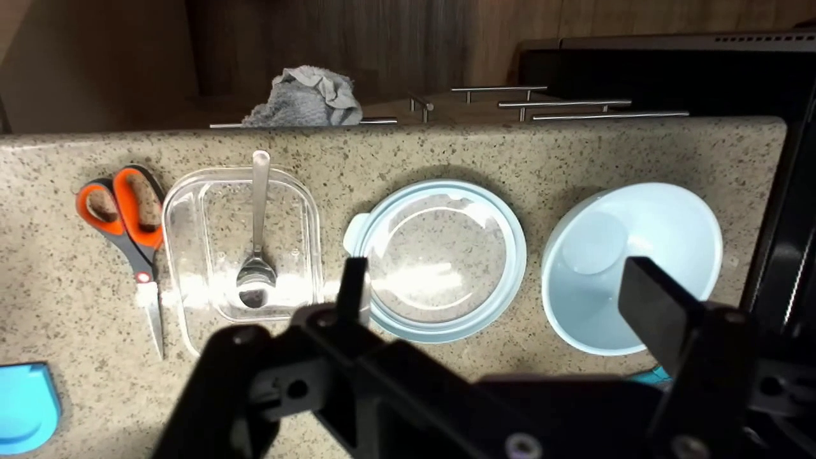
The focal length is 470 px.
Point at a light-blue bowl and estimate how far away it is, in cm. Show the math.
Location: (670, 217)
Edges: (551, 324), (704, 201)
Span in pixels = sqrt((704 - 551)**2 + (324 - 201)**2) = 196 px
True span ~ 18.2 cm
Depth = focal length * true span / span in pixels = 470 * 18.2 / 196 = 43.6 cm
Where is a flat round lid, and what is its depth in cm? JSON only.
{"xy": [520, 252], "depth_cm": 50.3}
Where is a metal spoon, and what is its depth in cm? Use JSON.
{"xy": [259, 211], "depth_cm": 41.7}
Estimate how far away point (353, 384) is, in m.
0.10
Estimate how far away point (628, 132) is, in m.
0.49
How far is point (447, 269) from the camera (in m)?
0.51
